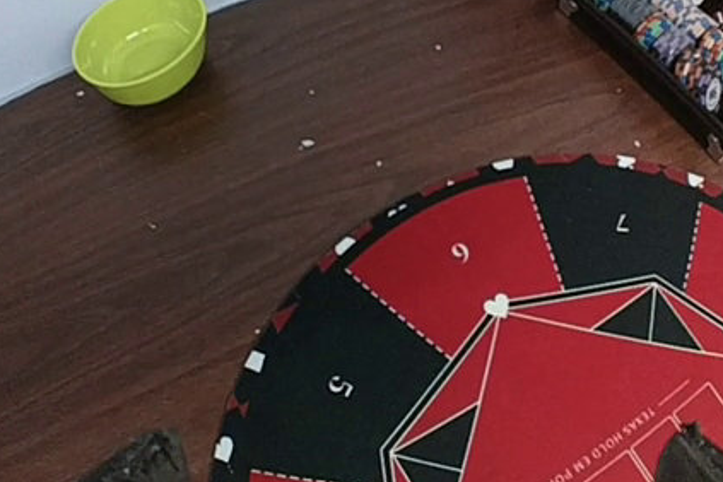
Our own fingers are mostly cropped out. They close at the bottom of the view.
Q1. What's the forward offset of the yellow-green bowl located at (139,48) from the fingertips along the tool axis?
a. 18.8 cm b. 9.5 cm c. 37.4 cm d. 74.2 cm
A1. c.

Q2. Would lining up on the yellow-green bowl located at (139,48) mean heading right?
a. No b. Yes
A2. a.

